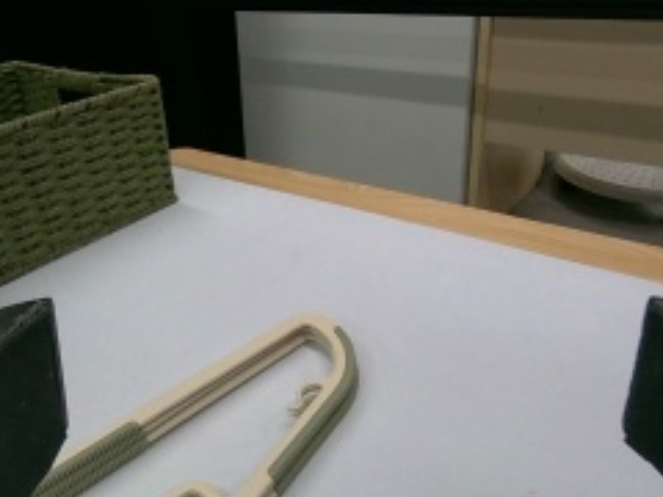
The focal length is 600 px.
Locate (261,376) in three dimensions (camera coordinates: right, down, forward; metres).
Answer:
(-0.042, 0.076, 0.351)

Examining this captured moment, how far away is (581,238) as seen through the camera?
20.66 inches

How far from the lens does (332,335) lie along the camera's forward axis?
0.366 m

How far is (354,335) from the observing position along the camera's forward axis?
38.5cm

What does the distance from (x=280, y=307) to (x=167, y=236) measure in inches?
6.45

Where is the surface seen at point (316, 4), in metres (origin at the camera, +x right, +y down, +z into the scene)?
(-0.034, -0.512, 1.289)

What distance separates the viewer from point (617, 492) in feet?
0.889

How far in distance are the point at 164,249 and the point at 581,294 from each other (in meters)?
0.322

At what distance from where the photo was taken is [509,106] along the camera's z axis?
152.4 centimetres

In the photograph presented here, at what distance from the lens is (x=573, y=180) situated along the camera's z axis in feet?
6.242

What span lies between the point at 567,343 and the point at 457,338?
6.5cm

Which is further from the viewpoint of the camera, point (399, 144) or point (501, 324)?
point (399, 144)

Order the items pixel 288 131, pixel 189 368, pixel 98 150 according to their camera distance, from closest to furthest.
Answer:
pixel 189 368 → pixel 98 150 → pixel 288 131

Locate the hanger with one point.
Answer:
(302, 440)

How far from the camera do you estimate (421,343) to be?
0.374 metres

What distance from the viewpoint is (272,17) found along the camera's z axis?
1.747 metres

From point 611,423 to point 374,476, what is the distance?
12.5 cm
